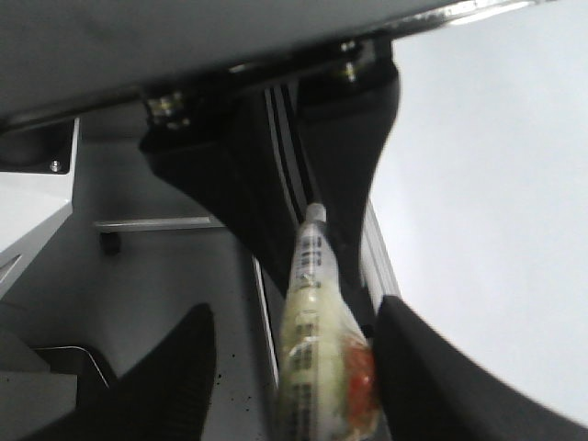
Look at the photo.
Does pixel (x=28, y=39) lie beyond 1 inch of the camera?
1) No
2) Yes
2
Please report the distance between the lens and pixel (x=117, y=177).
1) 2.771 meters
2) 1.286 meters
2
